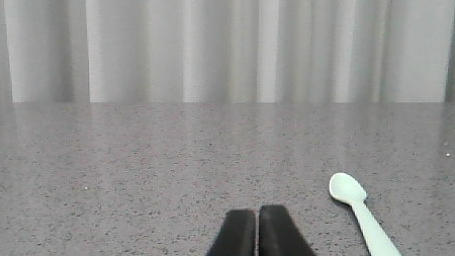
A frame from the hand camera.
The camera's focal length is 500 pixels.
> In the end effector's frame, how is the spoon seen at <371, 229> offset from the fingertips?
Right: 9.6 cm, down: 15.8 cm, forward: 23.3 cm
